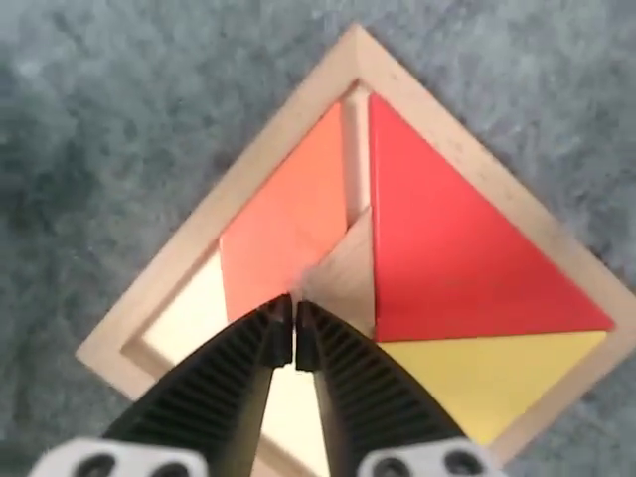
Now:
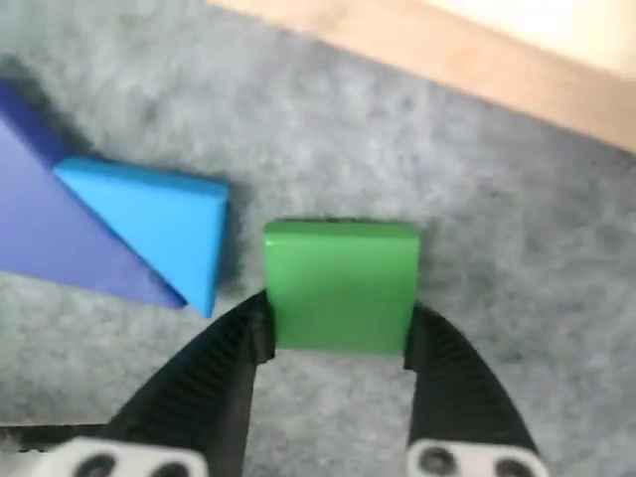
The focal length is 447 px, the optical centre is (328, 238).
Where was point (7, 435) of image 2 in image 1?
out of view
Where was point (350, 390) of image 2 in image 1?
out of view
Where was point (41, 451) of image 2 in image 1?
out of view
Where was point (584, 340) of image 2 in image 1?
out of view
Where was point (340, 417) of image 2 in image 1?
out of view
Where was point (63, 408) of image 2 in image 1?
out of view
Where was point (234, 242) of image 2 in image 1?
out of view
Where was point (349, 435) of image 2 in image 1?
out of view
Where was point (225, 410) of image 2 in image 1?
on the gripper
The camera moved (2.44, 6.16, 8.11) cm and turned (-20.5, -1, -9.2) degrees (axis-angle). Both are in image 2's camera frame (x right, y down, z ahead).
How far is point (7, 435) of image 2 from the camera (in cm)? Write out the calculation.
In image 1: out of view, so can't triangulate
Depth ≈ 15.2 cm
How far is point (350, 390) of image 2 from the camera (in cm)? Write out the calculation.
In image 1: out of view, so can't triangulate
Depth ≈ 13.4 cm
